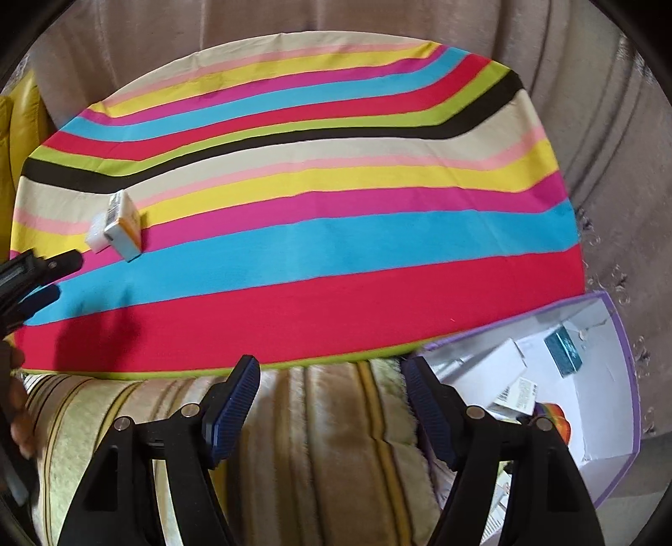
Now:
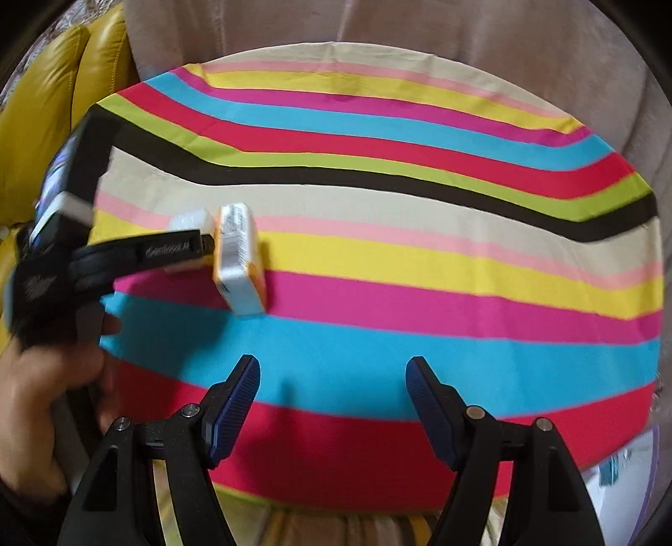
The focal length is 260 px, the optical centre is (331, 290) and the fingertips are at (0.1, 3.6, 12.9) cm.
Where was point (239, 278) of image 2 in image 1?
[113, 227]
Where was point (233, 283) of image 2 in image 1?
[111, 232]
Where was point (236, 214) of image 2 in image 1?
[117, 197]
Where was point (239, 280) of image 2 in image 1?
[113, 229]
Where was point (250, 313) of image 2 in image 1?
[134, 257]
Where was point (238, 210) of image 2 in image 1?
[118, 194]
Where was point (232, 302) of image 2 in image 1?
[120, 251]
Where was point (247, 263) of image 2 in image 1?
[119, 218]
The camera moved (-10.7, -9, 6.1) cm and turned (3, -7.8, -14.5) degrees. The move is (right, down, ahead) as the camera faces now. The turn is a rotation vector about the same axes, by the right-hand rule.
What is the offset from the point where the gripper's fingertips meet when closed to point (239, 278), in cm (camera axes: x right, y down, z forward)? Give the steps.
In image 1: (113, 227)
Lens distortion: too large to triangulate
Depth ≈ 14.3 cm
Right of the camera ≈ -5.3 cm
Down from the camera ≈ -0.7 cm
Offset = (right, down, depth) − fingertips = (-5.3, -0.7, 14.3) − (0.1, 3.6, 12.9) = (-5.4, -4.3, 1.4) cm
Between the fingers? no
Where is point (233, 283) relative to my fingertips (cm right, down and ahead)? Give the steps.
In image 1: (111, 232)
Lens distortion: too large to triangulate
Depth ≈ 14.6 cm
Right of the camera ≈ -5.8 cm
Down from the camera ≈ -0.4 cm
Offset = (right, down, depth) − fingertips = (-5.8, -0.4, 14.6) − (0.1, 3.6, 12.9) = (-5.9, -4.0, 1.7) cm
Between the fingers? no
